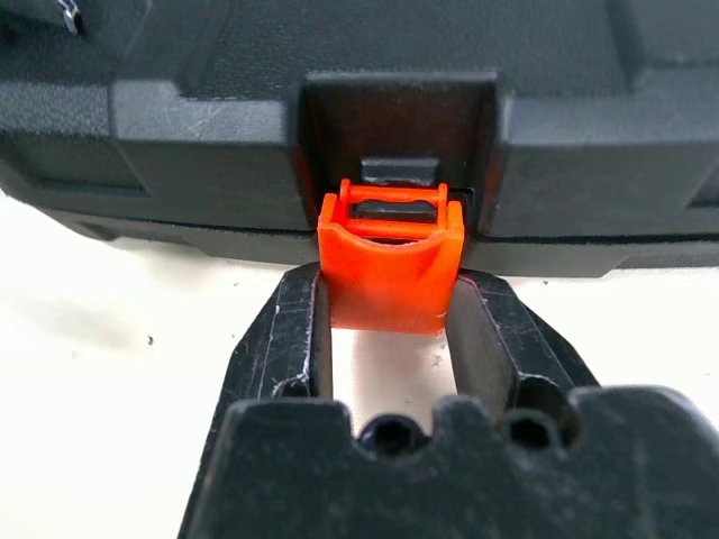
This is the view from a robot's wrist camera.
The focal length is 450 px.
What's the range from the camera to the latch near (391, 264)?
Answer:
0.092 m
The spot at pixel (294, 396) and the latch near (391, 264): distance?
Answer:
0.038 m
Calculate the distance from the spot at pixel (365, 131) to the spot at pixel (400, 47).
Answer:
0.015 m
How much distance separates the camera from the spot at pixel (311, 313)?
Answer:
0.080 m
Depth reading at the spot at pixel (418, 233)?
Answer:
0.090 m
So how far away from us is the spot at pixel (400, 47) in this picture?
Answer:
0.076 m
